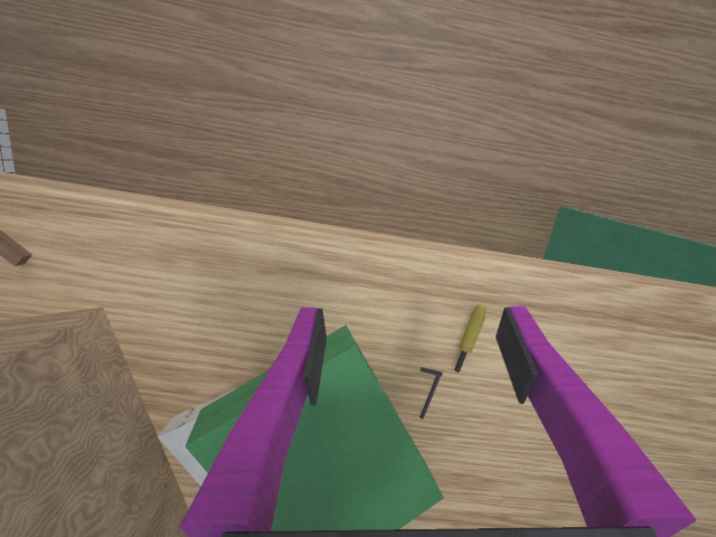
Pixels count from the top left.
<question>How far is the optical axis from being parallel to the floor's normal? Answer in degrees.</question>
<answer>18 degrees</answer>
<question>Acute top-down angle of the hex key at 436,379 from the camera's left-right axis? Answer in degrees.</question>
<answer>75 degrees</answer>
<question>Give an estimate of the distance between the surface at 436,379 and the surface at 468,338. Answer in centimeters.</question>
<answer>4.0 cm</answer>
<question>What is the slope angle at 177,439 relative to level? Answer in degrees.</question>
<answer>0 degrees</answer>
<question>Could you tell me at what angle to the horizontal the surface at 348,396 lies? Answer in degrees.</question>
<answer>16 degrees</answer>
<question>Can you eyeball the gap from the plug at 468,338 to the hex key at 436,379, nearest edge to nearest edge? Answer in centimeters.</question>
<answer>0.9 cm</answer>
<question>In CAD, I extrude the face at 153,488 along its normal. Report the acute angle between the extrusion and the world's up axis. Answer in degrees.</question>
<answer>90 degrees</answer>
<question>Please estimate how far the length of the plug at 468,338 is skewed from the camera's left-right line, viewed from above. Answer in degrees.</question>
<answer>76 degrees</answer>
